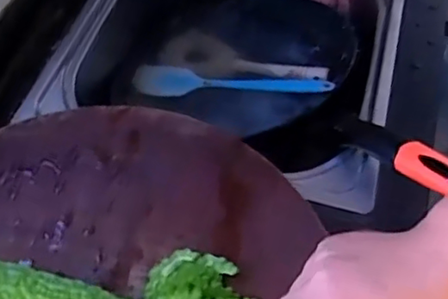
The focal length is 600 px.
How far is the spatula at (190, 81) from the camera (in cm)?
78.4
